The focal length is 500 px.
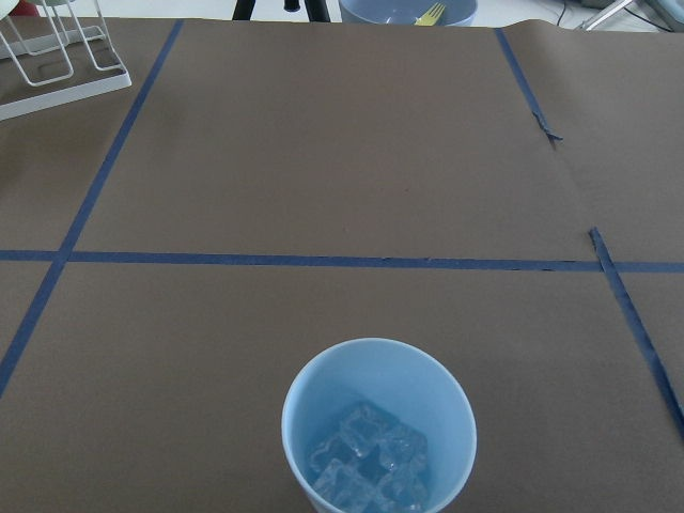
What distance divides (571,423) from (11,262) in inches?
15.33

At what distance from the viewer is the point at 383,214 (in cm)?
40.0

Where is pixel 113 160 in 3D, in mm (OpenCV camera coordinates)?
(-201, -87, 436)

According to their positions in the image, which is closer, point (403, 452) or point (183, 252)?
point (403, 452)

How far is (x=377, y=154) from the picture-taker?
17.76 inches

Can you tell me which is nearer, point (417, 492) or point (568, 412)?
point (417, 492)

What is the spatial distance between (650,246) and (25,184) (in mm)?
506

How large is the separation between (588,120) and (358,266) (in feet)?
0.999

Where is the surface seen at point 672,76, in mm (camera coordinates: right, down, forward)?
(374, -207, 559)

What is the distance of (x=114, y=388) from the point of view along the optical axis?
29.6 centimetres

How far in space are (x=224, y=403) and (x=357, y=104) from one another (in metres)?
0.333

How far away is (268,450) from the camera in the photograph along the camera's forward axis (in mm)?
275

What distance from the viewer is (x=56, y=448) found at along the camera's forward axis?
27.2 centimetres

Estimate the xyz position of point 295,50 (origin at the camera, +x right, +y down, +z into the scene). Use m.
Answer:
(-0.054, -0.242, 0.575)

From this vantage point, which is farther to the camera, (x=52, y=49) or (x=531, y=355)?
(x=52, y=49)

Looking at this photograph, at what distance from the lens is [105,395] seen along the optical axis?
29.3 cm

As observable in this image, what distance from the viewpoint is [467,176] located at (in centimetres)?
43.4

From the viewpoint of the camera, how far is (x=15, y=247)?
367mm

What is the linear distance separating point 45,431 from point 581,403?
0.311 metres

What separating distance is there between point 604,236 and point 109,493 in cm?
37.8

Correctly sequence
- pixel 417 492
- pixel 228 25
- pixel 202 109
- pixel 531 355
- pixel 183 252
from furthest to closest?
1. pixel 228 25
2. pixel 202 109
3. pixel 183 252
4. pixel 531 355
5. pixel 417 492

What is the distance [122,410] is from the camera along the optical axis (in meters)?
0.287

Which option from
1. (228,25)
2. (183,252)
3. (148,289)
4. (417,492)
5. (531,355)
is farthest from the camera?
(228,25)
